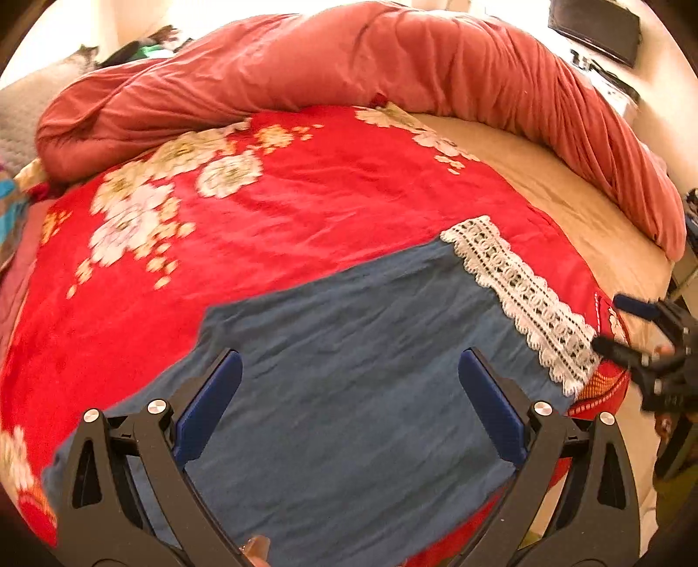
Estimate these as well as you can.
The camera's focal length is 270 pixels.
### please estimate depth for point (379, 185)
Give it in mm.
337

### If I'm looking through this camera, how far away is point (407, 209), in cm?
30.6

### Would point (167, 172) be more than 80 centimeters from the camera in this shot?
nope

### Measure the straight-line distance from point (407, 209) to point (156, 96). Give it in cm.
56.8

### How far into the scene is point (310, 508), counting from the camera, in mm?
123

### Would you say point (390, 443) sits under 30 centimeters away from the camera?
yep

